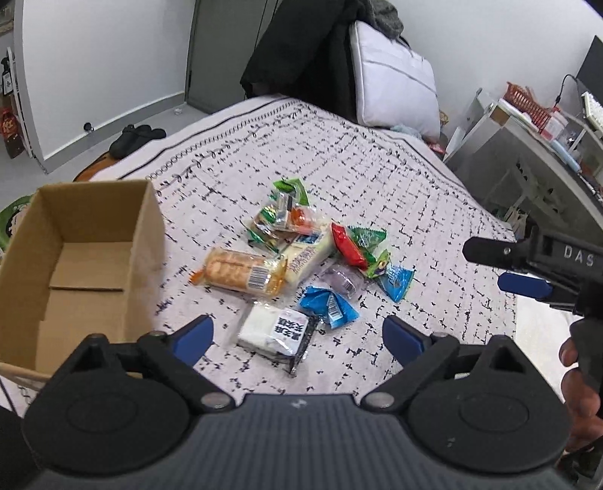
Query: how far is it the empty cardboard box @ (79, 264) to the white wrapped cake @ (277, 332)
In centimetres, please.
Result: Just about 25.3 centimeters.
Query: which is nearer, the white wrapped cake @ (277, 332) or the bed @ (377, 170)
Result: It looks like the white wrapped cake is nearer.
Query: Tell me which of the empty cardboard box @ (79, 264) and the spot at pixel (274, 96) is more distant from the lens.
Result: The spot at pixel (274, 96) is further.
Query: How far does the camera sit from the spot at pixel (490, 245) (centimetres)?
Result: 15.5 centimeters or so.
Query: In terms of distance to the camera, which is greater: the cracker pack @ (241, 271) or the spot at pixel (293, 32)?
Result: The more distant is the spot at pixel (293, 32).
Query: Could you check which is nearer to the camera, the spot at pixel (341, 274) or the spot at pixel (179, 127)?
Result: The closer one is the spot at pixel (341, 274).
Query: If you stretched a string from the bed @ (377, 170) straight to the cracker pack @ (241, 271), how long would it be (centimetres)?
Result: Around 36.4 centimeters, point to point.
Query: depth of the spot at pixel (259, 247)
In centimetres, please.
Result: Depth: 35.0 centimeters.
